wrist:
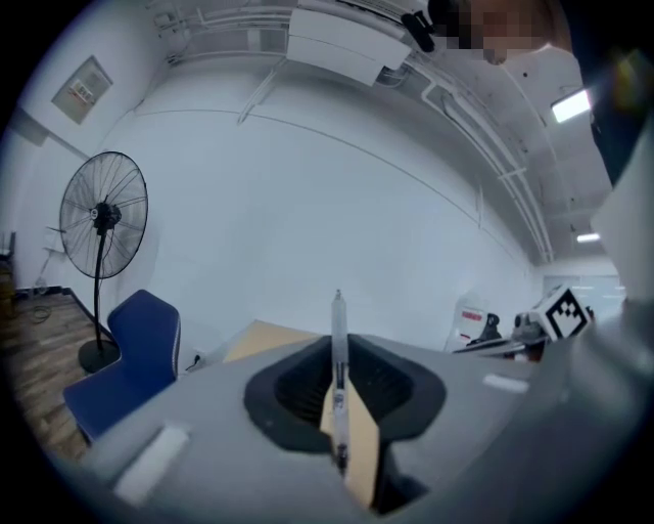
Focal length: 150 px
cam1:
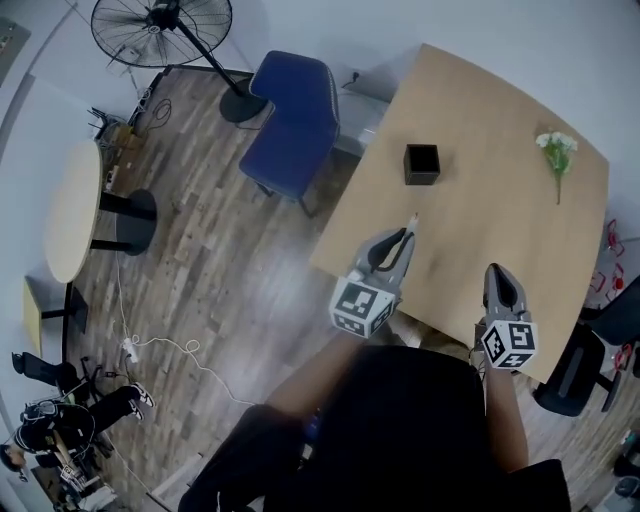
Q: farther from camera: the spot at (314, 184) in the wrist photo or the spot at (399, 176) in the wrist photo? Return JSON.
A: {"answer": "spot at (399, 176) in the wrist photo"}
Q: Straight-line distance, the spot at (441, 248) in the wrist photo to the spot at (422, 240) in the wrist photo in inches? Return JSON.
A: {"answer_in": 10.0}
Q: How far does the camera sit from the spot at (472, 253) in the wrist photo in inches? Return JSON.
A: {"answer_in": 53.1}
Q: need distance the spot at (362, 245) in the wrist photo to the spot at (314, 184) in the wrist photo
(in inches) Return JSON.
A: {"answer_in": 20.6}
